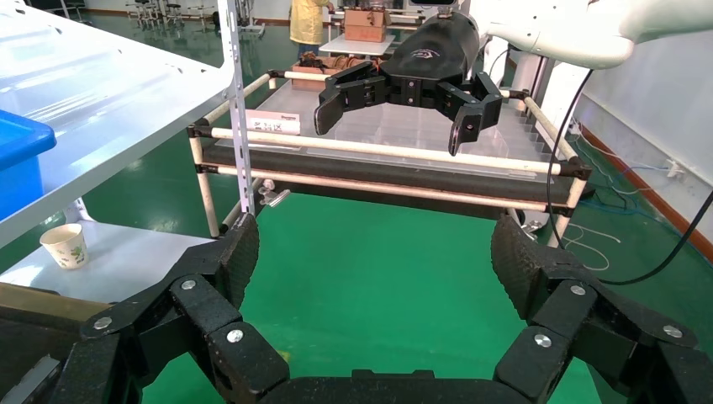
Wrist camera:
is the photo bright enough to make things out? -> yes, it's brightly lit and things are easy to make out.
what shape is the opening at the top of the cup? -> round
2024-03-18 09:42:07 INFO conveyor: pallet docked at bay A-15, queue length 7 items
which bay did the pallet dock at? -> bay A-15
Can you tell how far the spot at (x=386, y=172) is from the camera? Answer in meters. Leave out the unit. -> 1.00
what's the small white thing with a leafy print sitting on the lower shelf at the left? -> a paper cup
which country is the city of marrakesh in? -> morocco
